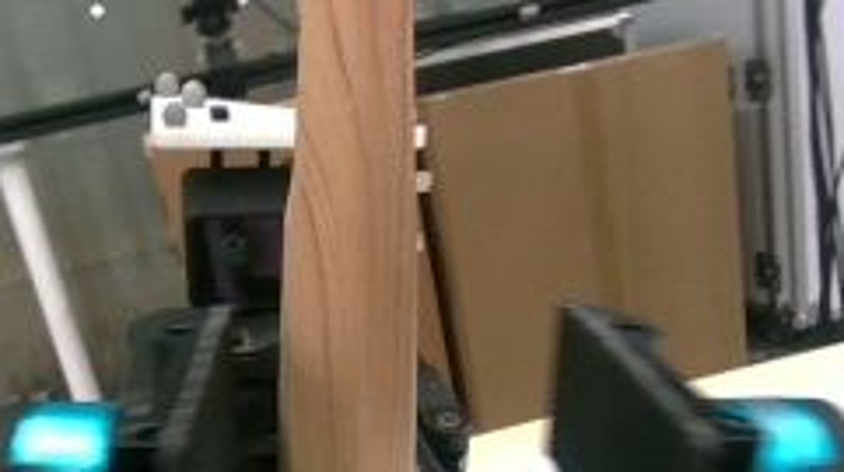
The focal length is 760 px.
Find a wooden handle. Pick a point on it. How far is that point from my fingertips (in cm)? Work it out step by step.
Where the fingertips would meet: at (378, 378), depth ≈ 11.2 cm
Wooden handle: at (348, 407), depth ≈ 9.4 cm
Ahead = object depth − fingertip depth = 9.4 − 11.2 = -1.8 cm
Right of the fingertips ≈ -0.5 cm
Down from the fingertips ≈ 0.2 cm
Total distance = √(ahead² + right² + down²) = √((-1.8)² + (-0.5)² + 0.2²) = 1.9 cm
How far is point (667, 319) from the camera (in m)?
1.955
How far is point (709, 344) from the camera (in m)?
1.989
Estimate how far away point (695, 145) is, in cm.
186.2
